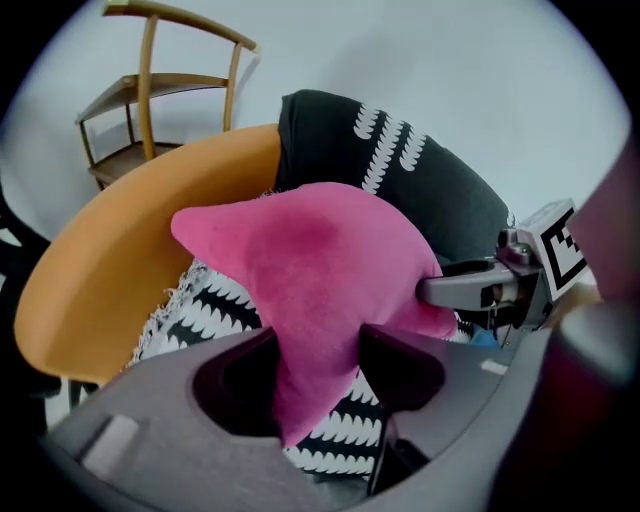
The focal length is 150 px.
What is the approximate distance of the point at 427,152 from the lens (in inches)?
11.10

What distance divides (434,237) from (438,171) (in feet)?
0.612

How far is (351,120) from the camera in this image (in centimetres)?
27.6

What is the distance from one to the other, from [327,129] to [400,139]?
6.92 inches

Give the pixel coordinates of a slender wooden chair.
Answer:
(146, 98)

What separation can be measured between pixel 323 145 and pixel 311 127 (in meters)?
0.053

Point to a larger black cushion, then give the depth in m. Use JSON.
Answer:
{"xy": [400, 171], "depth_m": 0.321}

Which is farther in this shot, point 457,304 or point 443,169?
point 443,169

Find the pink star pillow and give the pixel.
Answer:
[320,271]

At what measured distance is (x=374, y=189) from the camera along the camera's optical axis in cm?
35.7

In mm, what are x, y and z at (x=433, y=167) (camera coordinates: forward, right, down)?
(295, 287, -221)

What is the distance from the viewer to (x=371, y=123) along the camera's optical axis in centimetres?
27.4

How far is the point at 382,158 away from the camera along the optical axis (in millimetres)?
313

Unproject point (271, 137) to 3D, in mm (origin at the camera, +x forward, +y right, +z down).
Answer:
(277, -106, -261)

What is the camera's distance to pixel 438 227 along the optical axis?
0.367m

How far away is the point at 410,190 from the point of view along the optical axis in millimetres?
340

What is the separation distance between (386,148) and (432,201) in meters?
0.185

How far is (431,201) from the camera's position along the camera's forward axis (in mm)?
339

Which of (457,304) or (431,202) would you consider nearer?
(457,304)
